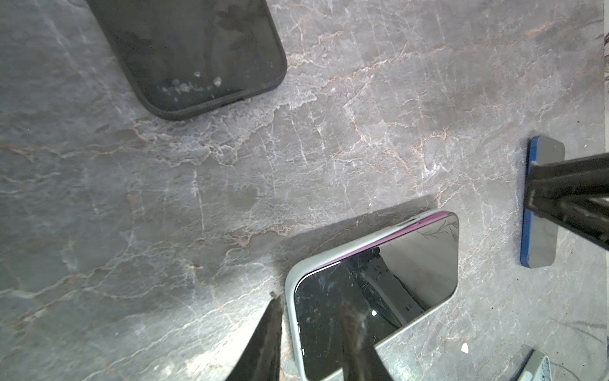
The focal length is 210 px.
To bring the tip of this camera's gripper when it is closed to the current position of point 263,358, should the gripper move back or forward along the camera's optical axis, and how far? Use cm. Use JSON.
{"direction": "back", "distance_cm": 3.0}

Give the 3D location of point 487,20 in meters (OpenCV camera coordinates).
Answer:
(0.177, -0.158, 0.214)

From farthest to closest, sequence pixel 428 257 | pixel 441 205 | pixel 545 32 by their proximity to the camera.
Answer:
pixel 545 32
pixel 441 205
pixel 428 257

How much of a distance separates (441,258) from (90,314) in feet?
0.72

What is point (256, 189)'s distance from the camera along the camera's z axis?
0.398 feet

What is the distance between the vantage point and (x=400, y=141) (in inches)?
6.58

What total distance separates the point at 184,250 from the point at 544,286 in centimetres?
41.9

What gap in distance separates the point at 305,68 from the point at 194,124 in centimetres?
7.3

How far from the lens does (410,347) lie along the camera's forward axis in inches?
6.95

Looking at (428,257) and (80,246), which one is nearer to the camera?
(80,246)

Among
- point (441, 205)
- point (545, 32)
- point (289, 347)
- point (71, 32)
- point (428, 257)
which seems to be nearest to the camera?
point (71, 32)

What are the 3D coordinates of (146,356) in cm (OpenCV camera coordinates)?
(-7.9, 7.5, 10.1)

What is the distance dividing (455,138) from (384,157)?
0.289ft

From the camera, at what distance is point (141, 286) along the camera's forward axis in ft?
0.33

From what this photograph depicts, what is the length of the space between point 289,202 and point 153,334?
0.09 meters

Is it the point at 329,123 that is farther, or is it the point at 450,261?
the point at 450,261

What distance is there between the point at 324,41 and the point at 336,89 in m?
0.03

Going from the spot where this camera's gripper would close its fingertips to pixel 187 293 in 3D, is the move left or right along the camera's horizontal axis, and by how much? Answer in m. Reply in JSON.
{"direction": "left", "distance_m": 0.062}

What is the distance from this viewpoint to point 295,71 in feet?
0.43

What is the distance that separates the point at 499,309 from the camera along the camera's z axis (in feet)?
0.77

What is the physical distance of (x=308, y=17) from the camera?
0.13m

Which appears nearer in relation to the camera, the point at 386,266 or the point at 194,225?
the point at 194,225

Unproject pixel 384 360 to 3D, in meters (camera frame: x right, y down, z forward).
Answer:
(0.057, 0.125, 0.165)

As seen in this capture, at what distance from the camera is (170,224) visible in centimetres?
10.4

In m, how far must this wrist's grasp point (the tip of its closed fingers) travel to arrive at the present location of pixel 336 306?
0.05

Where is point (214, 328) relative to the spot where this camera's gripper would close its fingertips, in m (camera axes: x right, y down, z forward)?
(-0.051, 0.019, 0.020)

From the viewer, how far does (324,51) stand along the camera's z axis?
0.14 m
